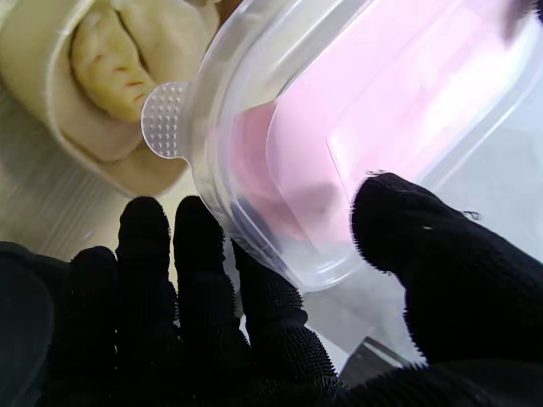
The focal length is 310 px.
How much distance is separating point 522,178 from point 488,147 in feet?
0.160

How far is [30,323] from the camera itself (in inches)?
7.33

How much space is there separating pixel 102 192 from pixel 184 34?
115mm

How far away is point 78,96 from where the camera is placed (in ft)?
0.498

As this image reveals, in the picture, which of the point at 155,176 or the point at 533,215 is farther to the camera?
the point at 533,215

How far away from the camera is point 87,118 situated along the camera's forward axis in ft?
0.529

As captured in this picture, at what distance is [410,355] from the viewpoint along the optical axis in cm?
35.7

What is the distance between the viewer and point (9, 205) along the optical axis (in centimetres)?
14.5

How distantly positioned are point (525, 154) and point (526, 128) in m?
0.032

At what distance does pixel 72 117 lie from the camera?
153 millimetres

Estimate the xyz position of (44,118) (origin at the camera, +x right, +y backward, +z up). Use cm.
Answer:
(-8.3, -10.5, 3.1)

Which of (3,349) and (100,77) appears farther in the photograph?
(3,349)

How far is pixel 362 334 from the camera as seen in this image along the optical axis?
372 mm

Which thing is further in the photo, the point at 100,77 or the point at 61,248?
the point at 61,248

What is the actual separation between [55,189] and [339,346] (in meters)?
0.336

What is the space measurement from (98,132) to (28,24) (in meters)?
0.072

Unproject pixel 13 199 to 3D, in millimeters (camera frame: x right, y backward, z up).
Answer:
(-133, -145, 2)

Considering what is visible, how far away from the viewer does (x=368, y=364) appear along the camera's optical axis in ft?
1.170

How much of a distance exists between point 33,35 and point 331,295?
36.9 centimetres

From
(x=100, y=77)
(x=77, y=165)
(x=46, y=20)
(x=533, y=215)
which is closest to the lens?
(x=46, y=20)

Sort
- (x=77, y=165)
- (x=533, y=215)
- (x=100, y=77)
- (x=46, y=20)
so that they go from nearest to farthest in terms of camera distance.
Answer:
(x=46, y=20), (x=100, y=77), (x=77, y=165), (x=533, y=215)

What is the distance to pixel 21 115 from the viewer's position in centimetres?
13.3

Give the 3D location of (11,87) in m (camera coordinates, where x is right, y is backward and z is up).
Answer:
(-0.106, -0.115, 0.048)
